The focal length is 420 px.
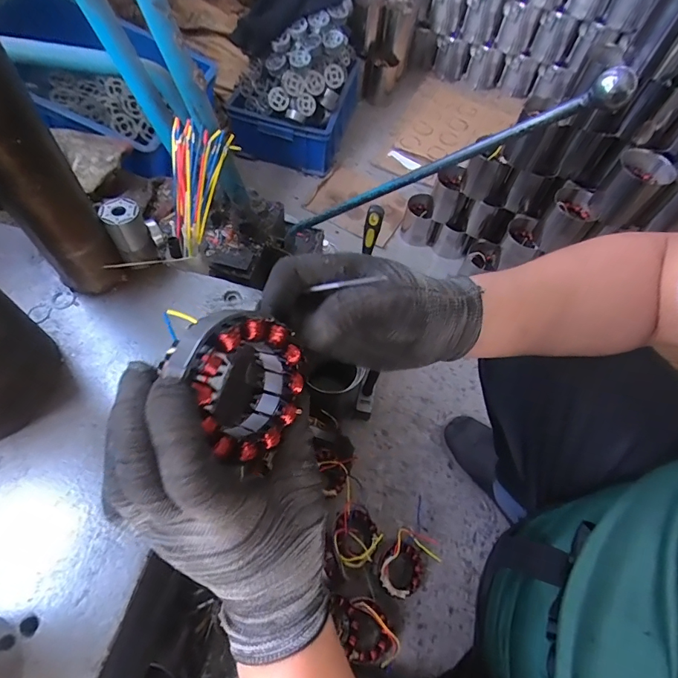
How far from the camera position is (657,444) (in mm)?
434

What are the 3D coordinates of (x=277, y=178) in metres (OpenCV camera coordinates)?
(-0.171, -0.446, 1.175)

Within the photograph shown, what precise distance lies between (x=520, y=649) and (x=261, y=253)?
1.794 feet

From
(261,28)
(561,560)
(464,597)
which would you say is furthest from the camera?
(261,28)

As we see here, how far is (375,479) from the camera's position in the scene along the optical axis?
2.689 ft

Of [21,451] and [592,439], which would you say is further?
[592,439]

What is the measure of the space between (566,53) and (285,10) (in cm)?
99.0

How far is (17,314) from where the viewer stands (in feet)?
1.270

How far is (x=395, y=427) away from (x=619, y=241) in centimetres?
56.6

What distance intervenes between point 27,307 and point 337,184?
0.941 metres

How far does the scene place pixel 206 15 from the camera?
4.101 ft

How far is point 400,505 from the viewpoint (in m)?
0.794

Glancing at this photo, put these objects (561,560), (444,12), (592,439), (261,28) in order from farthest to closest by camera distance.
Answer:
1. (444,12)
2. (261,28)
3. (592,439)
4. (561,560)

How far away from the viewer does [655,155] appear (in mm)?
757

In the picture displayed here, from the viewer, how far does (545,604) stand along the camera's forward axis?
34.9 centimetres

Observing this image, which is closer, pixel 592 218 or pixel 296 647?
pixel 296 647

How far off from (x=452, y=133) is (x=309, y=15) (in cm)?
55.7

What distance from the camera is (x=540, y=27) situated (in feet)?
4.509

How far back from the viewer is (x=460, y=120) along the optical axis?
1.394 m

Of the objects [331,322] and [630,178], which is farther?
[630,178]

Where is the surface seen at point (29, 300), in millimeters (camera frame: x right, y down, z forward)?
(-329, -41, 449)

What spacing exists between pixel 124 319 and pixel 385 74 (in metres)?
1.327

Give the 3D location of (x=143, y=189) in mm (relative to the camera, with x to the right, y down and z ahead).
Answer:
(-308, -236, 666)
